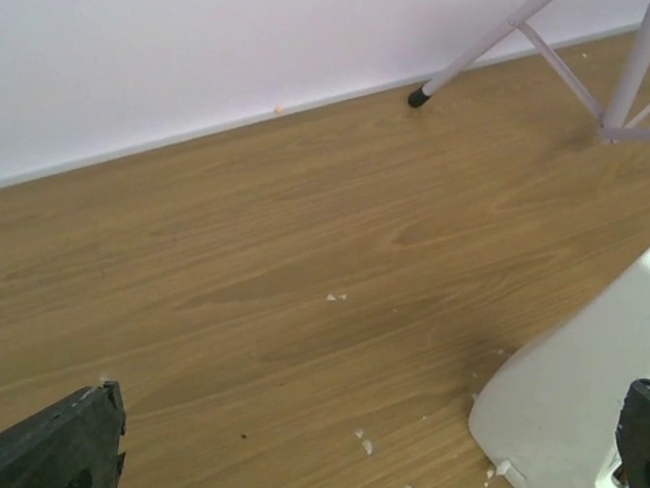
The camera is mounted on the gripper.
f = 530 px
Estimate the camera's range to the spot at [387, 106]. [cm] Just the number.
61.4

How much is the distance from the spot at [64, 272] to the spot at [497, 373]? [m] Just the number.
0.365

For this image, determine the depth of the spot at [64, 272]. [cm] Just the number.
46.9

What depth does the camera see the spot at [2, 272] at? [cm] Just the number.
47.2

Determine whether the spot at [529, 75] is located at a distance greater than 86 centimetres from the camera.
No

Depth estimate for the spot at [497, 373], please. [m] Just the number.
0.312

